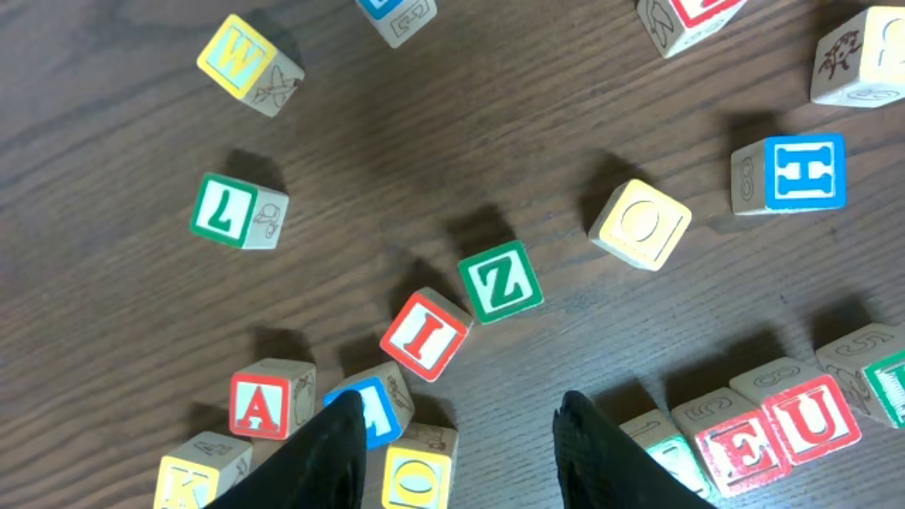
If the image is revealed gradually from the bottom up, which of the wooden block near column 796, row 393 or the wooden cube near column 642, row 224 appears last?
The wooden cube
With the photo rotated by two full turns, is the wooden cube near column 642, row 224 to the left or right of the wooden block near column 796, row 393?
Left
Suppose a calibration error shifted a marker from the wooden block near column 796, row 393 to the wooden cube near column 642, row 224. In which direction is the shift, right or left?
Left
